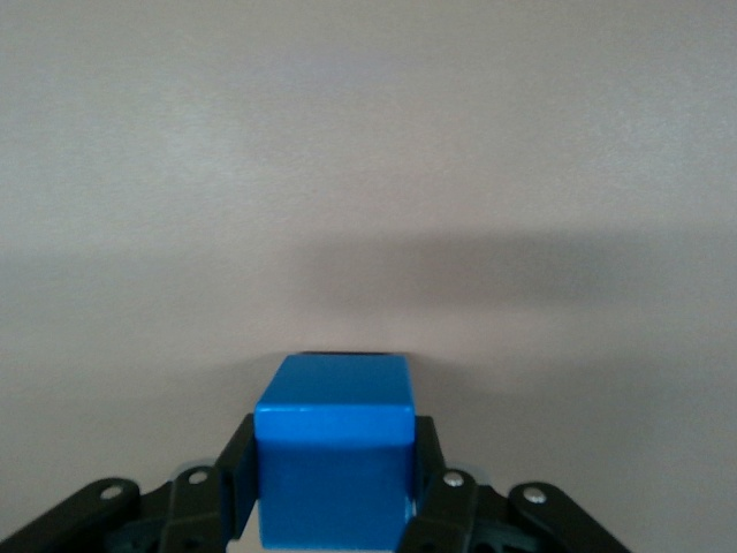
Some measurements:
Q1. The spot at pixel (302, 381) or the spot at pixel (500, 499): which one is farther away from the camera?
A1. the spot at pixel (302, 381)

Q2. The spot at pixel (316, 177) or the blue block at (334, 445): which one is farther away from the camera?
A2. the spot at pixel (316, 177)

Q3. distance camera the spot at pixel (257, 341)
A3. 0.184 meters

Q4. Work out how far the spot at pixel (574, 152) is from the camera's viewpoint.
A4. 0.169 meters

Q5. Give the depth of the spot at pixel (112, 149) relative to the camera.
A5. 0.173 meters

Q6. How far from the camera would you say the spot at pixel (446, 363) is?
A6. 0.184 meters

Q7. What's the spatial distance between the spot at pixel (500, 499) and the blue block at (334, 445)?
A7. 0.049 meters

